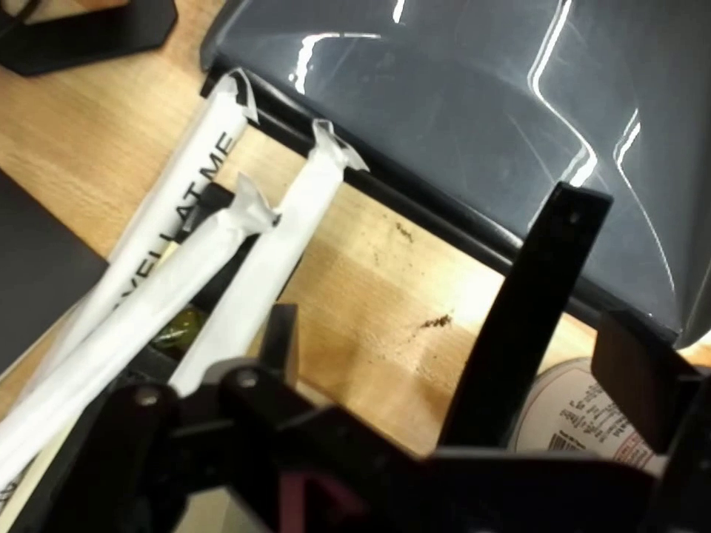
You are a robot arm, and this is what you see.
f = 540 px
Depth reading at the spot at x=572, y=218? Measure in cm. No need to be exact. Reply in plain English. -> Around 14 centimeters.
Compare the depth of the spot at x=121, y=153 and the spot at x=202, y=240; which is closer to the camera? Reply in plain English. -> Closer: the spot at x=202, y=240
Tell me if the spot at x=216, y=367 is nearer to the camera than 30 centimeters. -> yes
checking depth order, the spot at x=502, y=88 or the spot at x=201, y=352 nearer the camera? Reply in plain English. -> The spot at x=201, y=352, it seems.
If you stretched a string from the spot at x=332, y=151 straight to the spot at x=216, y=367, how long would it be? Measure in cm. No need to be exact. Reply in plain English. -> I get 8 centimeters.
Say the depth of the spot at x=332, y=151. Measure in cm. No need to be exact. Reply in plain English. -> Approximately 18 centimeters.
